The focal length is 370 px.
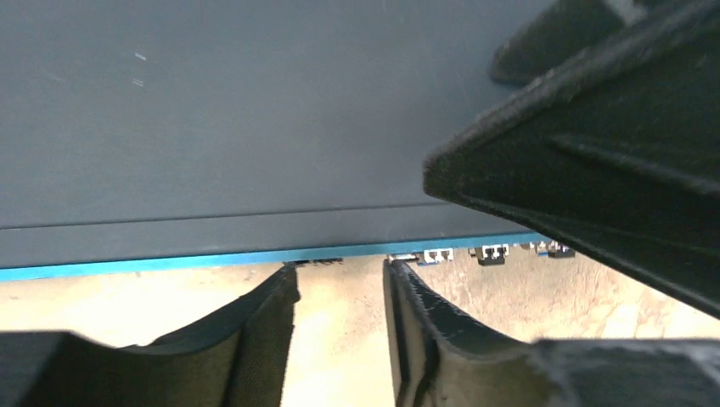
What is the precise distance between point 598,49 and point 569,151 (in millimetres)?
20

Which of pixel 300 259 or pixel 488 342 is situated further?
pixel 300 259

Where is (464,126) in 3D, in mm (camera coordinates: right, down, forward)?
(46, -37, 170)

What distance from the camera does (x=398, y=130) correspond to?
166 mm

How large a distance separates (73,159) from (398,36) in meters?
0.148

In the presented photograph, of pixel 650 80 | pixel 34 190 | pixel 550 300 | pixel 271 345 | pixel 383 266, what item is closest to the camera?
pixel 650 80

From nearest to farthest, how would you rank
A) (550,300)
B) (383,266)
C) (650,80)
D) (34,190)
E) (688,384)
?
(688,384), (650,80), (34,190), (383,266), (550,300)

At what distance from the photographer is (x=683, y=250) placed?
7.2 cm

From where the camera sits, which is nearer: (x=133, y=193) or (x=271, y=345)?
(x=271, y=345)

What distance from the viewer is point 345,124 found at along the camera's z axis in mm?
163

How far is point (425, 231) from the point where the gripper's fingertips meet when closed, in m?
0.042

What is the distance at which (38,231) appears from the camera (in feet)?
0.475

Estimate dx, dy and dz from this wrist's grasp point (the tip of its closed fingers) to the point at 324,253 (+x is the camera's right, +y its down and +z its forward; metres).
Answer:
(-0.010, -0.004, 0.012)

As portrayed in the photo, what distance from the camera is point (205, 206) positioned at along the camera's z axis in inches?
6.06

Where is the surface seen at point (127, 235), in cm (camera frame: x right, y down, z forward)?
(-9.9, 1.2, 15.0)

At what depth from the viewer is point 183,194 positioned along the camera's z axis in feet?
0.501

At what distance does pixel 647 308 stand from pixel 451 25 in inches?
8.37

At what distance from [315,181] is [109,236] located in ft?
0.286

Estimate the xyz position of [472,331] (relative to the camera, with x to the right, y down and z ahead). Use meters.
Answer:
(0.025, 0.029, 0.084)

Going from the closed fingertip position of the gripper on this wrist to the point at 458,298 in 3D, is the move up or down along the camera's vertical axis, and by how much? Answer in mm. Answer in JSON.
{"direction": "down", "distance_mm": 29}

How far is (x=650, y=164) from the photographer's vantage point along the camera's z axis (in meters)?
0.065

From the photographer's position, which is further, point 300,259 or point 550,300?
point 550,300

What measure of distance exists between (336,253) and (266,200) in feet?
0.126

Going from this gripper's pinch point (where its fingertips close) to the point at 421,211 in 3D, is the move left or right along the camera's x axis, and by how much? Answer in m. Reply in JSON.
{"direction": "right", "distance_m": 0.033}

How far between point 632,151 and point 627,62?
0.017 m

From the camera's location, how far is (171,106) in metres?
0.152

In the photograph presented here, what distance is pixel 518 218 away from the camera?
0.088 metres
